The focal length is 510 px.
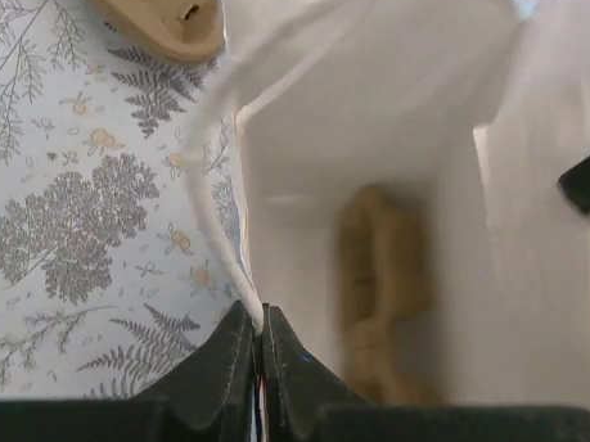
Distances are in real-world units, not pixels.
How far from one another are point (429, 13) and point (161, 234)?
262mm

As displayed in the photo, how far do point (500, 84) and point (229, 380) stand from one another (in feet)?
0.589

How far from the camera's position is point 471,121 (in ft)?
0.746

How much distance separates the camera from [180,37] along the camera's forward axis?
1.241 feet

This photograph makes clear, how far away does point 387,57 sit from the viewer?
0.214 metres

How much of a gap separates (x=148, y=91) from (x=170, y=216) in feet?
0.321

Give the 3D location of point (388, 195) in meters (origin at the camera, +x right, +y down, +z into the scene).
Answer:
(0.050, -0.013, 0.276)

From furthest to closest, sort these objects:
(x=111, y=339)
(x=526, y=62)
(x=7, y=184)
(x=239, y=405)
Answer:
(x=111, y=339) > (x=7, y=184) > (x=526, y=62) > (x=239, y=405)

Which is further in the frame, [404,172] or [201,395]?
[404,172]

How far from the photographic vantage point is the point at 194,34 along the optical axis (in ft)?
1.207

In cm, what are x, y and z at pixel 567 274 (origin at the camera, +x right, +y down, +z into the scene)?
(9.7, 1.9, 18.4)

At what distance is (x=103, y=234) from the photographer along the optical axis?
37.1 centimetres

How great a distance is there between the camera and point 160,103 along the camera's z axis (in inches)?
15.54

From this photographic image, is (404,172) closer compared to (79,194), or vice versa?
(404,172)

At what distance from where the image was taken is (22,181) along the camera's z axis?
1.139ft

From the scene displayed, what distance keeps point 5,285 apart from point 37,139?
107 millimetres

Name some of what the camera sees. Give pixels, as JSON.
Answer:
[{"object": "brown cardboard cup carrier", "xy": [382, 294]}]

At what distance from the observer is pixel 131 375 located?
37.6 centimetres
